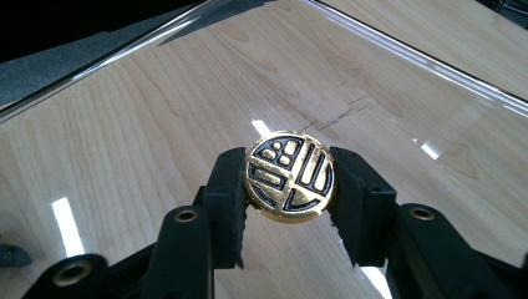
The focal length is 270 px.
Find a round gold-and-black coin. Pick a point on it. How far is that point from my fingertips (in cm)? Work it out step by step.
Where the fingertips would meet: pixel (284, 170), depth ≈ 11.2 cm
Round gold-and-black coin: pixel (290, 176), depth ≈ 9.1 cm
Ahead = object depth - fingertip depth = 9.1 - 11.2 = -2.1 cm
Right of the fingertips ≈ 0.0 cm
Down from the fingertips ≈ 0.1 cm
Total distance = √(ahead² + right² + down²) = √((-2.1)² + 0.0² + 0.1²) = 2.1 cm
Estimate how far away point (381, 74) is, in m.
0.24
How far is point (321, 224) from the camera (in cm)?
17.6
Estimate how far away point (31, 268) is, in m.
0.16
